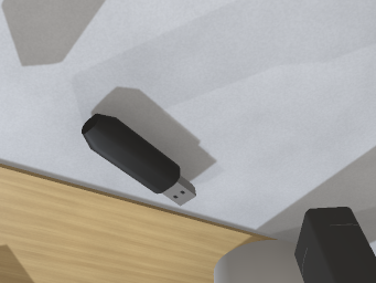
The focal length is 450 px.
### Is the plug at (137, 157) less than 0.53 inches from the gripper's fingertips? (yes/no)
No

